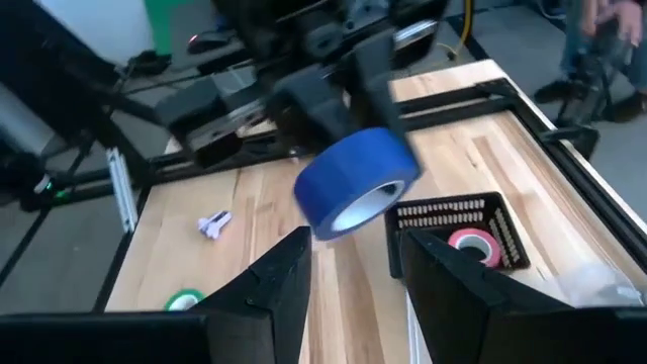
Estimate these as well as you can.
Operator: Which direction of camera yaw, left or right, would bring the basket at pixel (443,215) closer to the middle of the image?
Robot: right
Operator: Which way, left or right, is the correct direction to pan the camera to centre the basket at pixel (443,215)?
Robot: right
